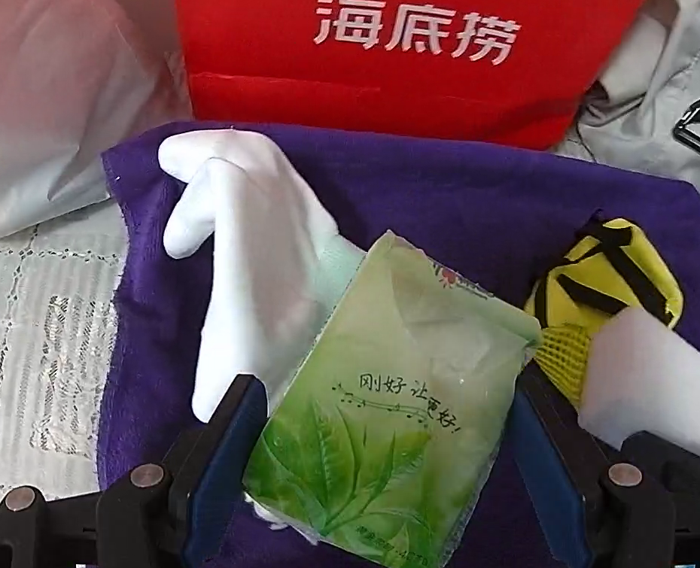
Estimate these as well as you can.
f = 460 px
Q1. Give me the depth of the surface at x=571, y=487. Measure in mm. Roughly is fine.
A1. 71mm

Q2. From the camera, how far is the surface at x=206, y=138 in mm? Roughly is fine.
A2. 168mm

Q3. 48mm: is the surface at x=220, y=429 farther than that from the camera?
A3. yes

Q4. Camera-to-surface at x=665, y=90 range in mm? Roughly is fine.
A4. 232mm

